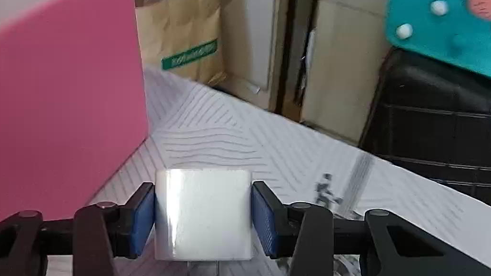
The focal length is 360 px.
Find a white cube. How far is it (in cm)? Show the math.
Location: (202, 212)
Edges: (156, 214), (250, 214)
Size in pixels = 250 - 156 = 94 px
True size ≈ 3.3 cm
Depth = focal length × true size / size in pixels = 360 × 3.3 / 94 = 12.6 cm
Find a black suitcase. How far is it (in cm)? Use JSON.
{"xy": [449, 133], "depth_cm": 52.2}
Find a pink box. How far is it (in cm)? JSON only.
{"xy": [16, 90], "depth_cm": 12.0}
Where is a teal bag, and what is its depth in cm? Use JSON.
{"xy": [468, 5], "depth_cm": 42.9}
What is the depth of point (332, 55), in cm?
86.0
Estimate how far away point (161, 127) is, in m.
0.23
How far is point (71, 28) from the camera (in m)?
0.14
